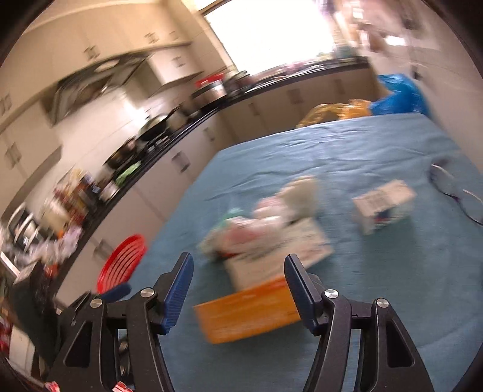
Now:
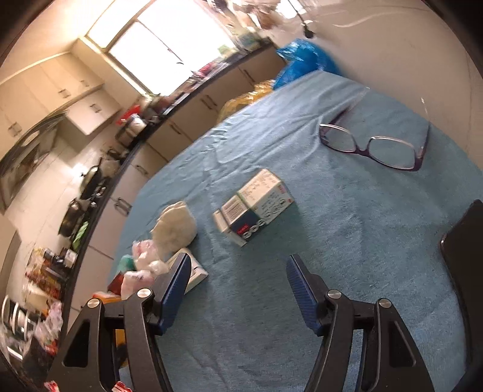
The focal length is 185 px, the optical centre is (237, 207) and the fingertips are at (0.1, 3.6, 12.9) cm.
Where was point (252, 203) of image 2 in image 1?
[396, 202]
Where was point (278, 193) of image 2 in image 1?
[409, 202]
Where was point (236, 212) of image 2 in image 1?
[380, 204]
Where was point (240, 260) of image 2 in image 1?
[366, 246]
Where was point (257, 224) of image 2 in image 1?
[389, 221]
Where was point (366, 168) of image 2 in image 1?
[456, 210]
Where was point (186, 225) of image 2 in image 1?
[317, 199]
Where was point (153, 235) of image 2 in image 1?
[285, 196]
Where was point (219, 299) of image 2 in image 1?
[343, 276]
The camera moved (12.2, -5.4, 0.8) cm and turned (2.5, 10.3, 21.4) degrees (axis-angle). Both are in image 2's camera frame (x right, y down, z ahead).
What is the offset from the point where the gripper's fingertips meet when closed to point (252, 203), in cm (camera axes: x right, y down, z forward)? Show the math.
Same point in image 1: (396, 202)
Lens distortion: too large to triangulate
Estimated depth ≈ 17.6 cm
Right of the camera = (x − centre x) × depth ÷ focal length = (252 − 237) × 17.6 ÷ 185 = 1.4 cm
Down from the camera = (y − centre y) × depth ÷ focal length = (203 − 207) × 17.6 ÷ 185 = -0.4 cm
From the fingertips = (right, down, depth) − fingertips = (1.4, -0.4, 17.6) − (0.1, 3.6, 12.9) = (1.3, -4.0, 4.7) cm
If I closed now, would that point be between the fingertips? no
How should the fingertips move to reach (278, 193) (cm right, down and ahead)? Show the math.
Same point in image 1: (409, 202)
Lens distortion: too large to triangulate
Estimated depth ≈ 17.7 cm
Right of the camera = (x − centre x) × depth ÷ focal length = (278 − 237) × 17.7 ÷ 185 = 3.9 cm
Down from the camera = (y − centre y) × depth ÷ focal length = (193 − 207) × 17.7 ÷ 185 = -1.3 cm
From the fingertips = (right, down, depth) − fingertips = (3.9, -1.3, 17.7) − (0.1, 3.6, 12.9) = (3.8, -4.9, 4.8) cm
If I closed now, would that point be between the fingertips? no
